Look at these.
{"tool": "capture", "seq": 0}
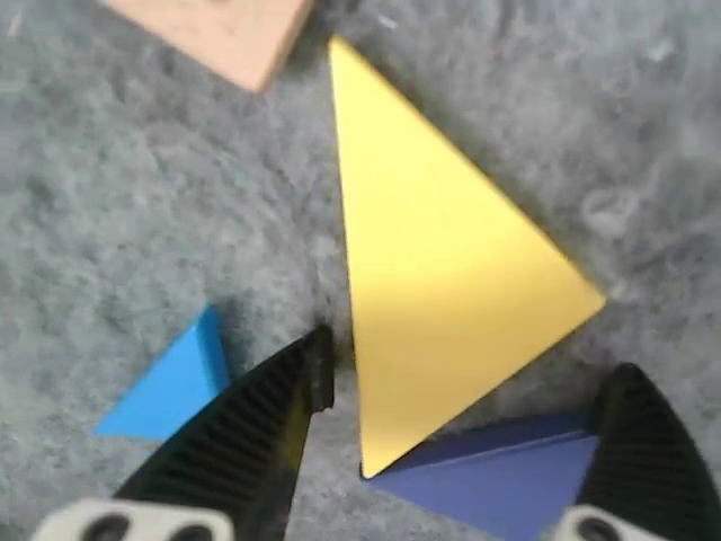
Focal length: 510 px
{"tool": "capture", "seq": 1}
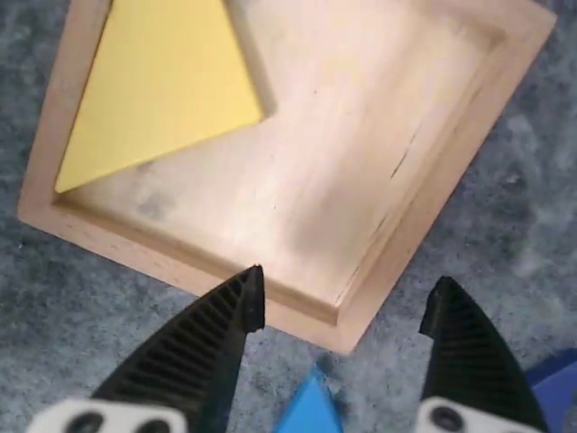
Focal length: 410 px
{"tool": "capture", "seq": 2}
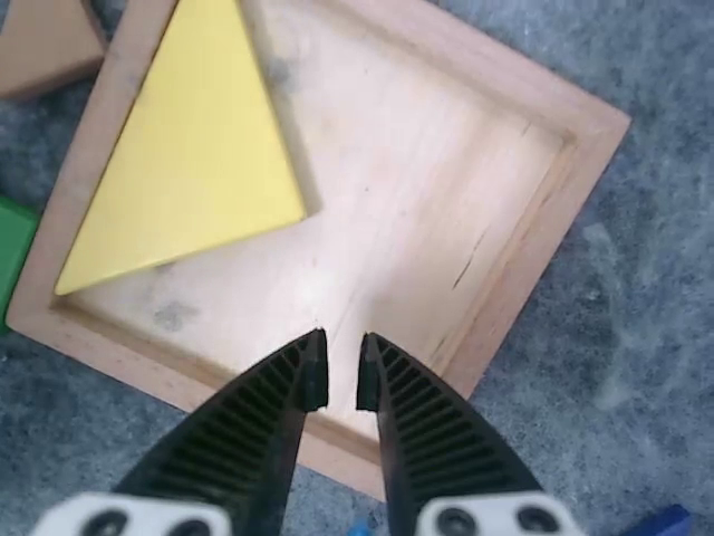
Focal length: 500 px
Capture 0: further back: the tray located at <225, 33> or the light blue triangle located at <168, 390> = the light blue triangle
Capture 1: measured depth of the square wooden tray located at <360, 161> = 13.1 centimeters
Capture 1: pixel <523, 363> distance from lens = 15.7 centimeters
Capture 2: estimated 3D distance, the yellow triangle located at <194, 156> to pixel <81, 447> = 9.5 centimeters
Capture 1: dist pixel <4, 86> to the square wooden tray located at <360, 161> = 11.5 centimeters
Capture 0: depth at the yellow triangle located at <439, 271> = 9.8 centimeters
